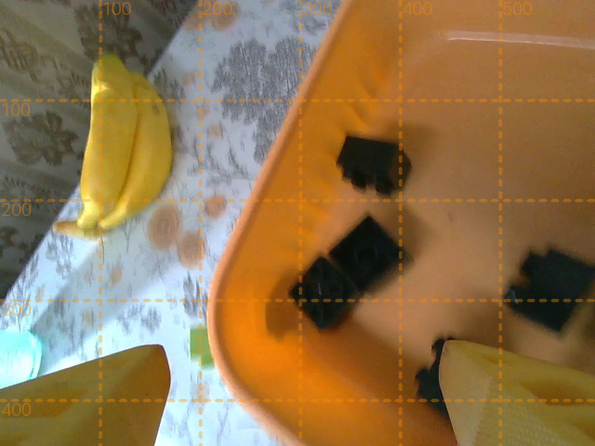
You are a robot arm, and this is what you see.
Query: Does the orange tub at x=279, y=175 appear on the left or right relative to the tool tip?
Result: left
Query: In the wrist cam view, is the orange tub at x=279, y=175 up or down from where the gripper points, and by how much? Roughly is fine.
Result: up by 14 millimeters
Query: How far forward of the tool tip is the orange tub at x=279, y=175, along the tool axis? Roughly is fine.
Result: 111 millimeters
